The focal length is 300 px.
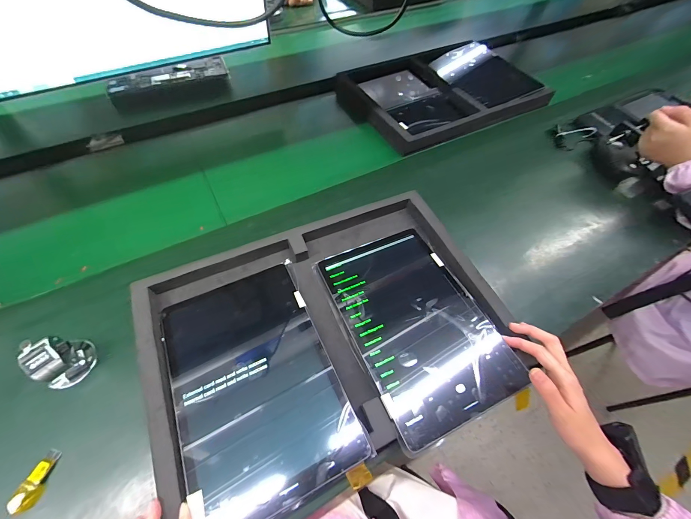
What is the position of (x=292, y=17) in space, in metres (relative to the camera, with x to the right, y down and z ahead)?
(-0.173, -0.794, 0.974)

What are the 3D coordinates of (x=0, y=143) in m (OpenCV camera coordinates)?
(-0.931, -0.313, 0.800)

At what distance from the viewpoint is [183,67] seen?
0.698 meters

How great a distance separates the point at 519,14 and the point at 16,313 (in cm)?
176.2

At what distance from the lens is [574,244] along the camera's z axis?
20.01 inches

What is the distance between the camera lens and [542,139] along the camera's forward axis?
62.7 centimetres

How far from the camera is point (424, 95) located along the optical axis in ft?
2.286

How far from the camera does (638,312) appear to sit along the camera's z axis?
0.625 metres

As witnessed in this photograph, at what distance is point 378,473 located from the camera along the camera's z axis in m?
0.501

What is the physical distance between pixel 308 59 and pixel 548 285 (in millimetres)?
1289

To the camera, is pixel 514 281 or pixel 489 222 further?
pixel 489 222

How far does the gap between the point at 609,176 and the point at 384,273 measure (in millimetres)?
516

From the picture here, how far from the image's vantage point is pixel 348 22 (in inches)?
40.03

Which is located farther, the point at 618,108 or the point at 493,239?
the point at 618,108

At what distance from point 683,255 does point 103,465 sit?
0.976 meters

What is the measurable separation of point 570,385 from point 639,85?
2.469ft

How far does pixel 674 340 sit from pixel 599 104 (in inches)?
20.74

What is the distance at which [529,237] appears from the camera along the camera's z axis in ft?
1.771

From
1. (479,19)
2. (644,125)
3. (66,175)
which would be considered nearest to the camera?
(644,125)

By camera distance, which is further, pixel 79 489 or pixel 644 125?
pixel 644 125

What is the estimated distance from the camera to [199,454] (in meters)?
0.289

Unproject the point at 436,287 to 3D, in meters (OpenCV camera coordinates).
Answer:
(0.128, 0.040, 0.416)

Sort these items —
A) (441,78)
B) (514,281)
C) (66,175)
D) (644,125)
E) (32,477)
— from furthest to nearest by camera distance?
(66,175)
(441,78)
(644,125)
(514,281)
(32,477)
